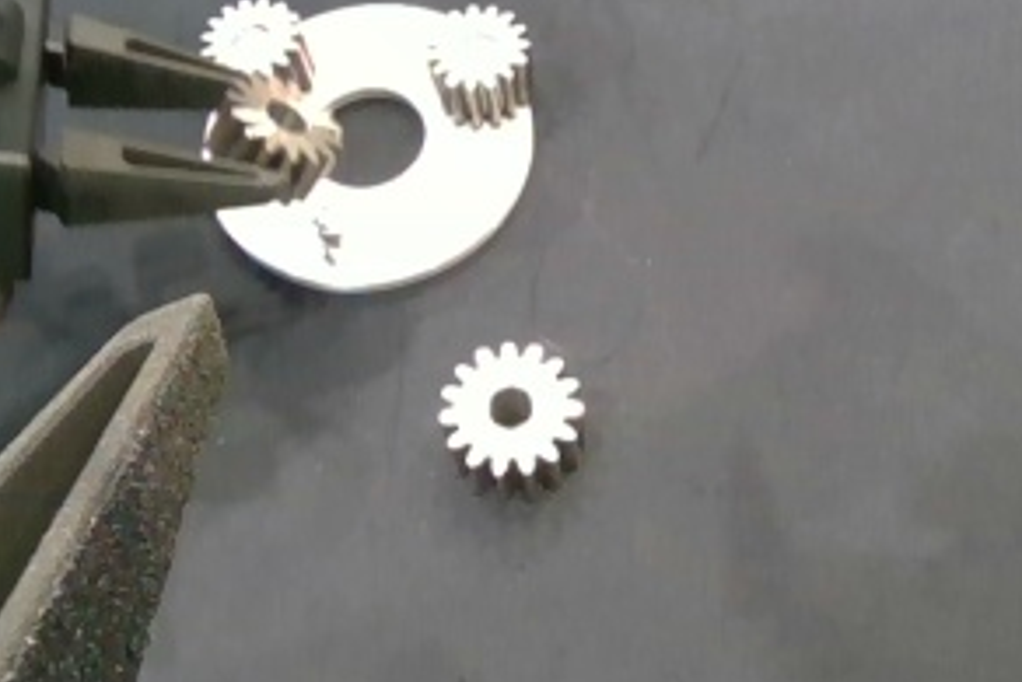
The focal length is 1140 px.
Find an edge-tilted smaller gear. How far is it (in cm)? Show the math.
Position in the image: (264, 19)
Endpoints: (212, 21), (308, 53)
Span in the image = sqrt((308 - 212)^2 + (53 - 21)^2) = 101 px
True span ≈ 4.1 cm
Distance = focal length * true span / span in the image = 1140 * 4.1 / 101 = 46.3 cm
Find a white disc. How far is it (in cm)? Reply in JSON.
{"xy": [365, 239], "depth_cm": 45.3}
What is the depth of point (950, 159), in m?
0.46
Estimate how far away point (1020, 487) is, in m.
0.41
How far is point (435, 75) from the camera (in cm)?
45.9
